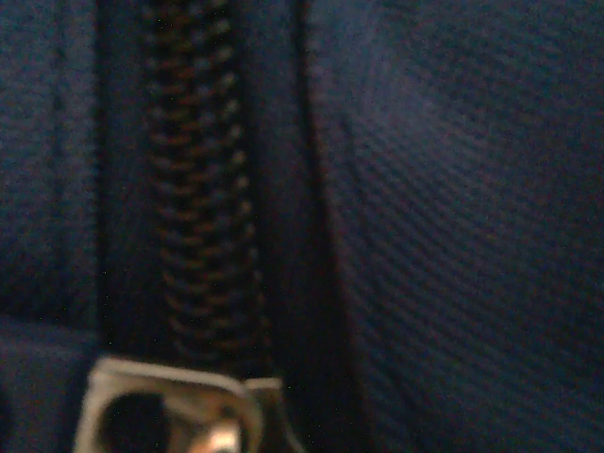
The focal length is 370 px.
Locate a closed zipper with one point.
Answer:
(199, 208)

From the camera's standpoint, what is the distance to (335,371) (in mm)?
70
